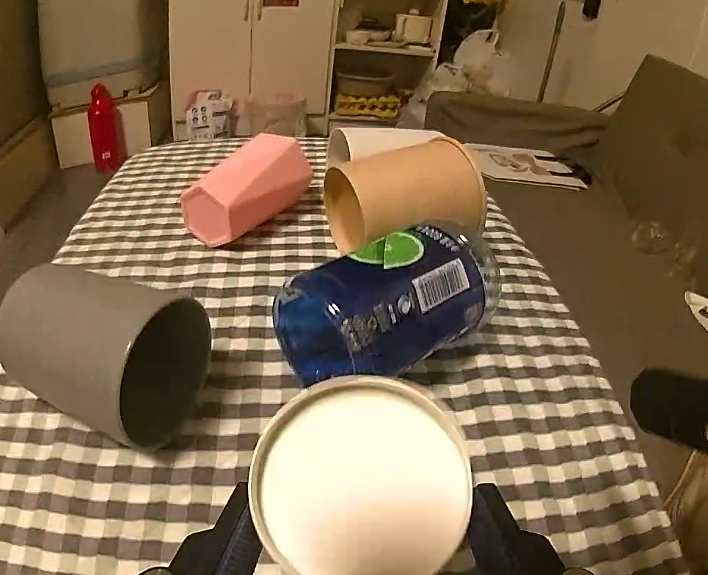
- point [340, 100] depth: 200 centimeters
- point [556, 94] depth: 154 centimeters
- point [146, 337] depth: 21 centimeters
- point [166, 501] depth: 17 centimeters
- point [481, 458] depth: 20 centimeters
